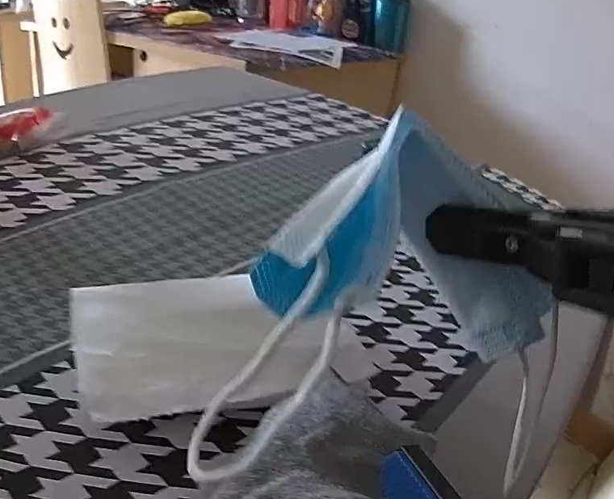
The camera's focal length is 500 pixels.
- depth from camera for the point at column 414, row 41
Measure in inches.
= 45.6
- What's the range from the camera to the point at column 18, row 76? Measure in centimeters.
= 152.0
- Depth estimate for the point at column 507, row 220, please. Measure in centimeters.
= 16.0
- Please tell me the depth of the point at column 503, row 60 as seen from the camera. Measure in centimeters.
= 104.0
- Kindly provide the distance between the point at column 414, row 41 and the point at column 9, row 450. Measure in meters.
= 1.237
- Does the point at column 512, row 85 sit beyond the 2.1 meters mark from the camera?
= No
